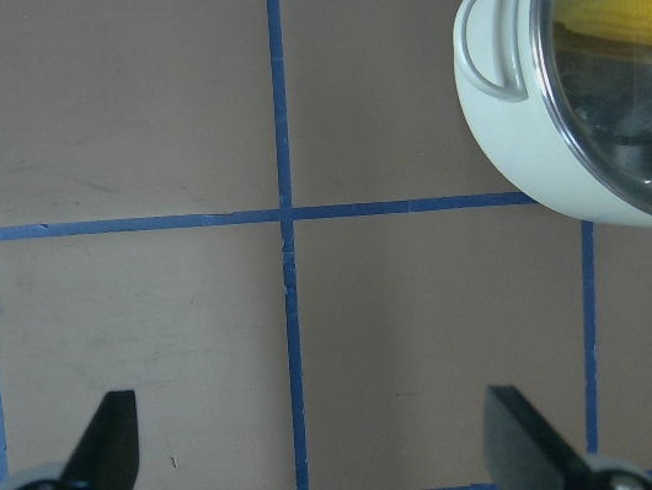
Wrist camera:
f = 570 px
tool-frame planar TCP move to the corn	right 8.1 in and up 6.2 in
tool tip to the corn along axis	8.5 in
